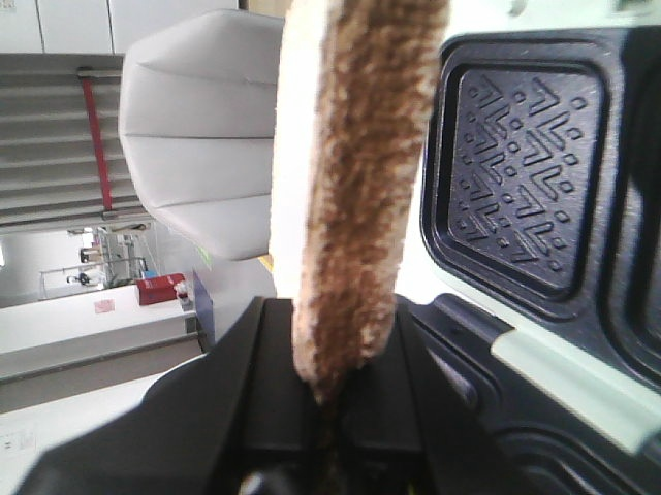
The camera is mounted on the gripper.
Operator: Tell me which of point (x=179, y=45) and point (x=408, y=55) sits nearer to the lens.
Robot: Point (x=408, y=55)
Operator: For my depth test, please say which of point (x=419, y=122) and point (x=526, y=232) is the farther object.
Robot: Point (x=526, y=232)
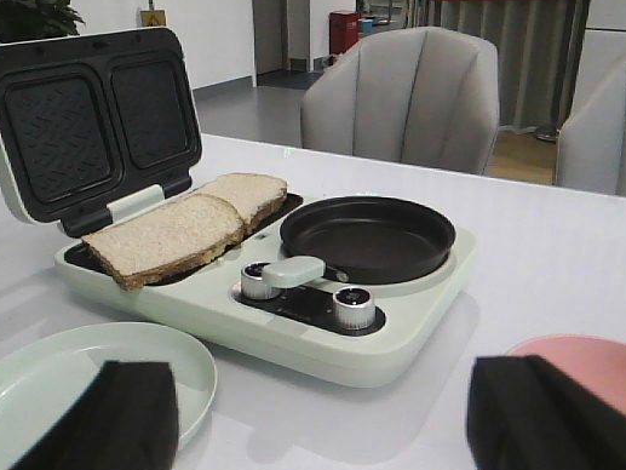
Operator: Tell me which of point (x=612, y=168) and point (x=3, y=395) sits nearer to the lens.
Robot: Point (x=3, y=395)
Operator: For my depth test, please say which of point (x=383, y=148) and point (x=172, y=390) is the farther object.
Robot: Point (x=383, y=148)
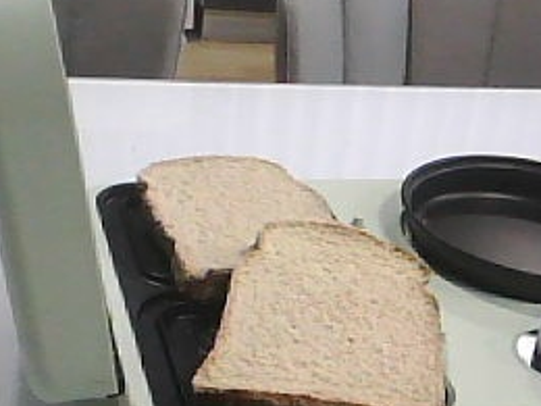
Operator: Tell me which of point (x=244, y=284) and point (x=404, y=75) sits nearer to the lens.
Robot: Point (x=244, y=284)
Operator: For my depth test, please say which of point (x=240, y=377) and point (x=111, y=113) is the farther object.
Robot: Point (x=111, y=113)
